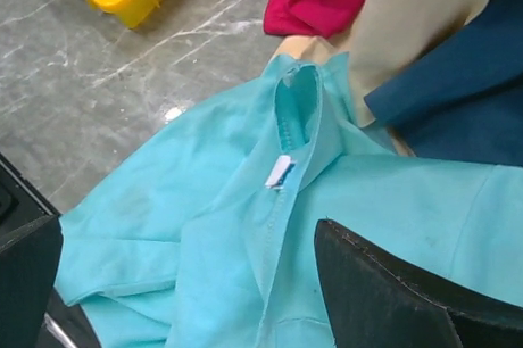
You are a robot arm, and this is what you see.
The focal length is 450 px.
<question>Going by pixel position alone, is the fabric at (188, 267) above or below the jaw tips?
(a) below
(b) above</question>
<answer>(a)</answer>
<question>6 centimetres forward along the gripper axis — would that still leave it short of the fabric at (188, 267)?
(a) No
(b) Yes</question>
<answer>(b)</answer>
